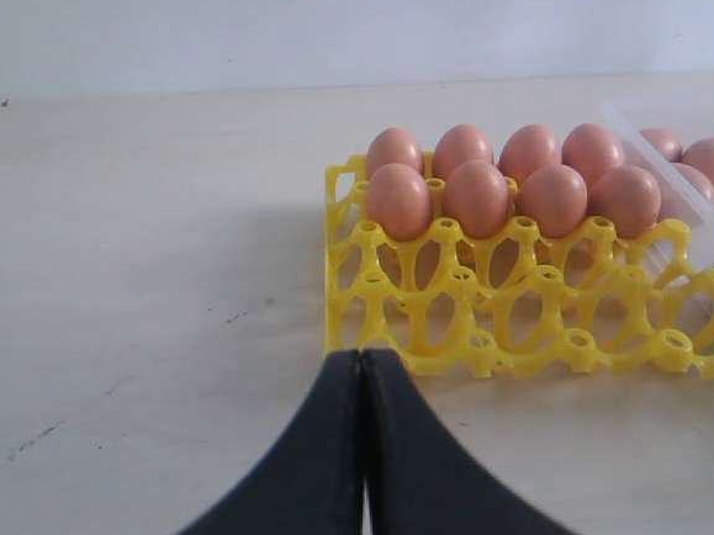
- bench in frame: yes
